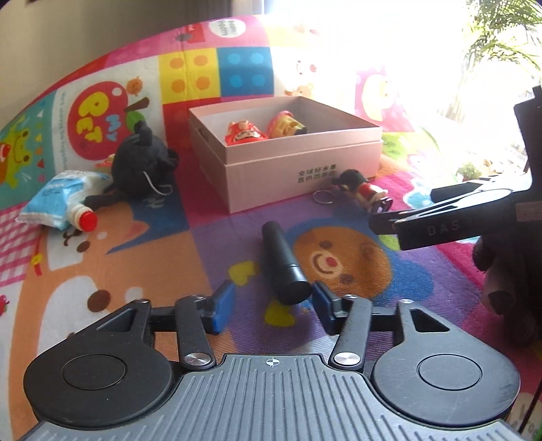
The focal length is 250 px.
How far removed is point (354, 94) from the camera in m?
0.490

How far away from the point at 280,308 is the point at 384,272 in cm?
9.0

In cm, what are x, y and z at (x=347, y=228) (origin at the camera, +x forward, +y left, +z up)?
(23.0, -7.2, -0.4)

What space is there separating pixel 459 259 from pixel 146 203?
0.332 meters

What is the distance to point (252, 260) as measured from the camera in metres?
0.198

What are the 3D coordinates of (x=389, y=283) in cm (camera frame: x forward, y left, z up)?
(17.7, -9.2, -4.6)

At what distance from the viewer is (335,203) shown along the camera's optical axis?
260 millimetres

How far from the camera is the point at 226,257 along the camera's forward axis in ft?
0.655

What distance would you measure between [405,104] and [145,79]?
62.7 cm

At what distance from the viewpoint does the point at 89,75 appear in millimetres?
289

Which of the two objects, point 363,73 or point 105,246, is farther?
point 363,73

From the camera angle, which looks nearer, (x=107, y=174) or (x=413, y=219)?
(x=413, y=219)

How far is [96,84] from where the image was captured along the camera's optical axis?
29.3 cm

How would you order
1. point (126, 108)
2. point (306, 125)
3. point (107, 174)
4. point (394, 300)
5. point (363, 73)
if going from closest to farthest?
point (394, 300) < point (107, 174) < point (126, 108) < point (306, 125) < point (363, 73)

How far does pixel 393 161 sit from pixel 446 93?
152.9 cm

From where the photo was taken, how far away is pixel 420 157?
19.10 inches

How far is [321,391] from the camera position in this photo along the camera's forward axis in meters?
0.050
